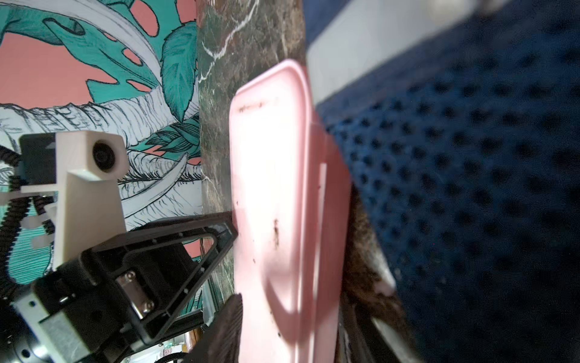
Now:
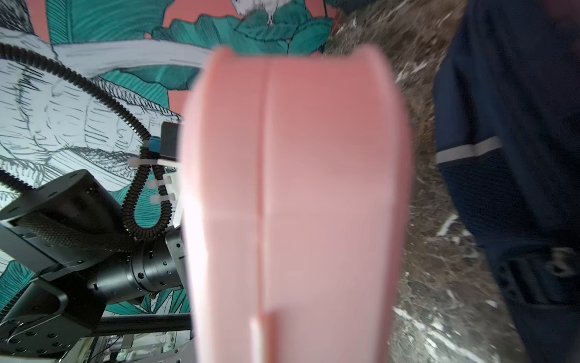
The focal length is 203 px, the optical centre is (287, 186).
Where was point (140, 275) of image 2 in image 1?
moved
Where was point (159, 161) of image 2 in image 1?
moved
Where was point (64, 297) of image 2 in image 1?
out of view
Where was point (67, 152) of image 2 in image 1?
out of view
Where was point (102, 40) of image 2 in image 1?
out of view
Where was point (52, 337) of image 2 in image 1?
out of view
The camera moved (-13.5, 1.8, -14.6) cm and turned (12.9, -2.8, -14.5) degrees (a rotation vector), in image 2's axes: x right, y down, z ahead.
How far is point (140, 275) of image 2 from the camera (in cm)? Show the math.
In image 1: it moved, so can't triangulate
Depth ≈ 16.4 cm
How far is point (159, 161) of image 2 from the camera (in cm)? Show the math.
In image 1: it moved, so can't triangulate
Depth ≈ 15.9 cm
